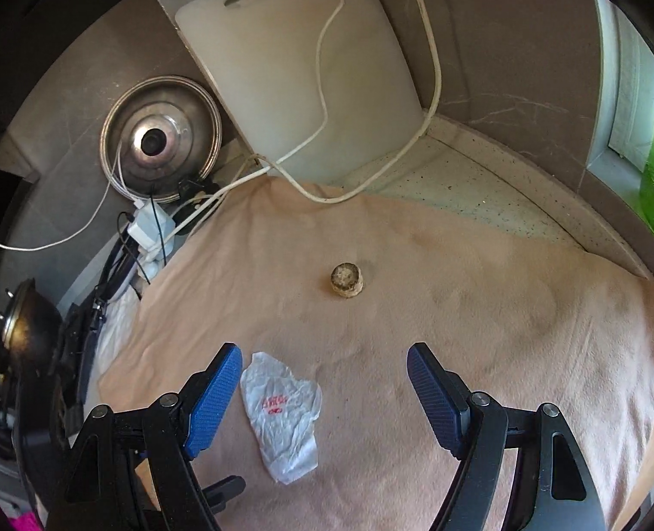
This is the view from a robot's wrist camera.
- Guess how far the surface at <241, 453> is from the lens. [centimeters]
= 19.0
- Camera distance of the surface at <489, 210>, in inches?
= 10.7
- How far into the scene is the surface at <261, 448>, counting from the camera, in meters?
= 0.187
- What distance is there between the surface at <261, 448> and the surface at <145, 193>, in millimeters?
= 584
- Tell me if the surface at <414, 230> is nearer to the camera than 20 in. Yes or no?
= yes
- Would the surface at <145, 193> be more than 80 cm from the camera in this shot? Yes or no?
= no
